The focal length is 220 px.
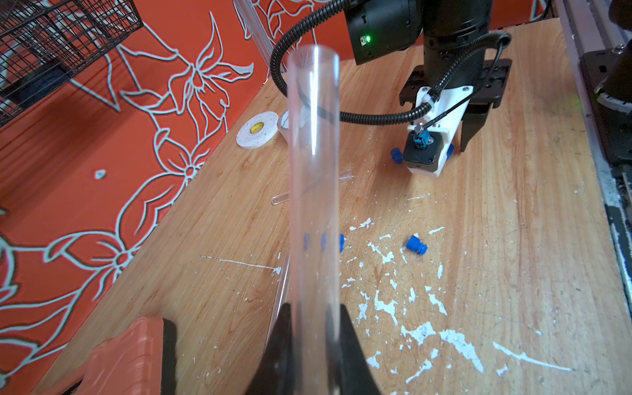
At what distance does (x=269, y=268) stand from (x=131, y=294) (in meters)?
0.298

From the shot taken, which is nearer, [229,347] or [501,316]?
[501,316]

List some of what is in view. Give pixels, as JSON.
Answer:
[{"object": "clear test tube", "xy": [313, 171]}]

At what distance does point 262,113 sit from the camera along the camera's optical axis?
602 mm

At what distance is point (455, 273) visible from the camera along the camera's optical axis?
0.788 feet

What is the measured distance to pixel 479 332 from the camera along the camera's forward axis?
0.207 m

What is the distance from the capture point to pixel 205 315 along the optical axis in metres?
0.327

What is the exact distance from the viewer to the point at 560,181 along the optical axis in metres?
0.252

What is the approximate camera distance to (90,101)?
1.382 feet

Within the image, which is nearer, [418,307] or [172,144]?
[418,307]

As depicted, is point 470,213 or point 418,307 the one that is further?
point 470,213

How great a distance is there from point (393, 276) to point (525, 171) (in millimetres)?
203

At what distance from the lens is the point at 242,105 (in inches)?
28.32

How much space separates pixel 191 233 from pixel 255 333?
0.256m

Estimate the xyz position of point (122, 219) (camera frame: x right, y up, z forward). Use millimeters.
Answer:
(-430, -57, 480)

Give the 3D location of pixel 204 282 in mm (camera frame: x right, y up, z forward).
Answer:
(-190, -140, 364)

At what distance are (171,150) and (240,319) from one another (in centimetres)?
44.4

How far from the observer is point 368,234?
0.302m
